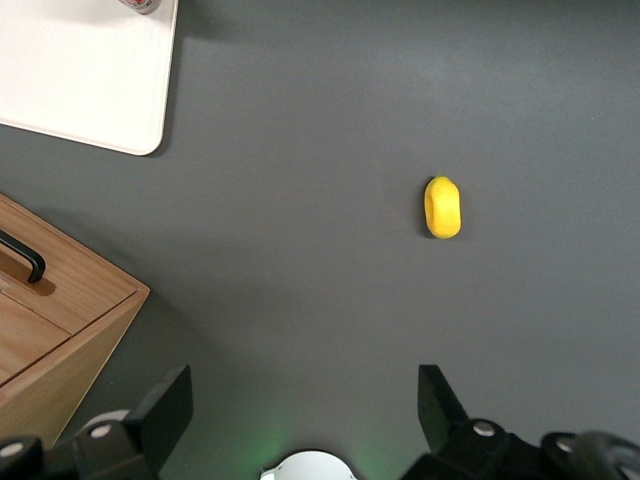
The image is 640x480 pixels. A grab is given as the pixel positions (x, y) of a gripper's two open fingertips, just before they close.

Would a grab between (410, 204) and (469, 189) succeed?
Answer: Yes

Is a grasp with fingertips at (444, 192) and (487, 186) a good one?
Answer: No

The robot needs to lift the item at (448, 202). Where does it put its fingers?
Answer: [[419, 207], [461, 205]]

